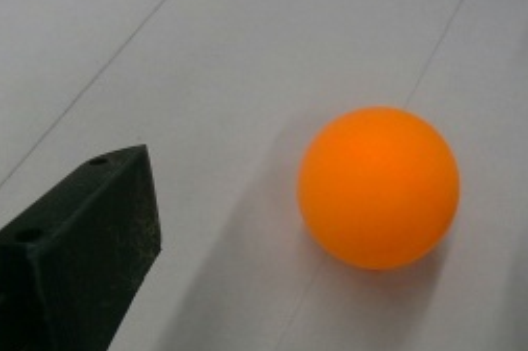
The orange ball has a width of 37 mm.
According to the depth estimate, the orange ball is 99 mm from the camera.
